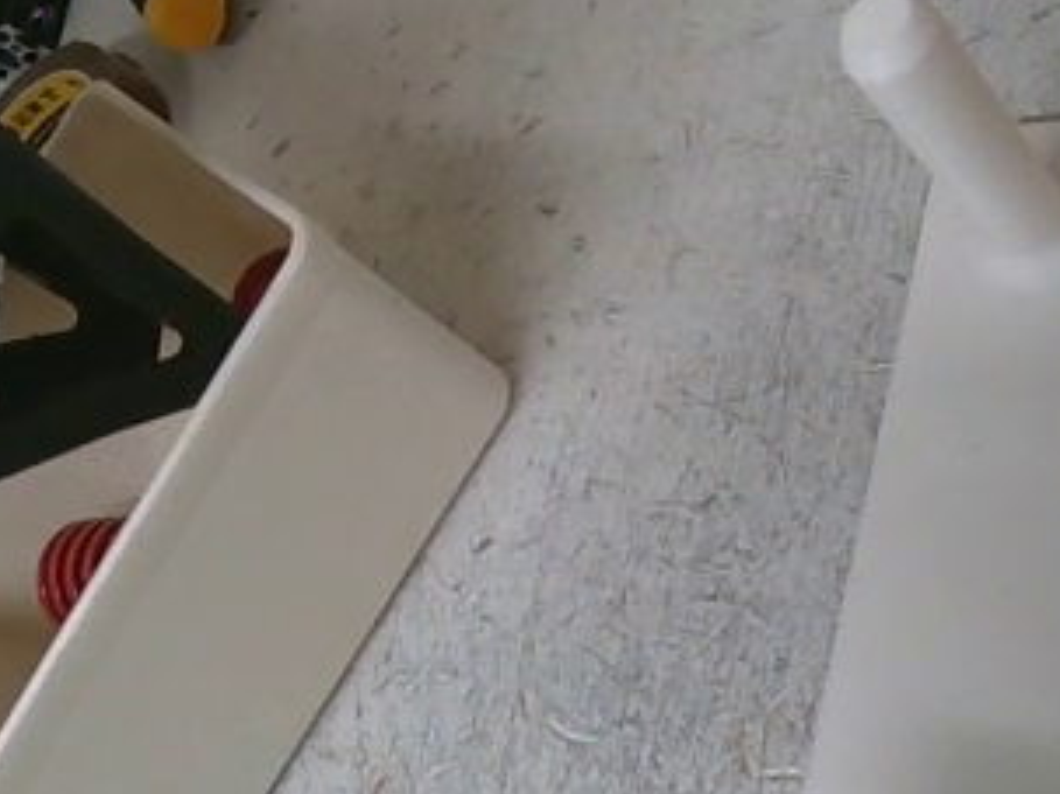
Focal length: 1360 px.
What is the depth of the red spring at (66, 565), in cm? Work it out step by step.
True size ≈ 2.4 cm
Edge pixels: (42, 606), (95, 520)
Apparent size = √((95 - 42)² + (606 - 520)²) = 101 px
Depth = focal length × true size / apparent size = 1360 × 2.4 / 101 = 32.3 cm
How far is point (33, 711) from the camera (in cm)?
24.2
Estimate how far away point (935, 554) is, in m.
0.219
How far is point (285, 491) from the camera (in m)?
0.260
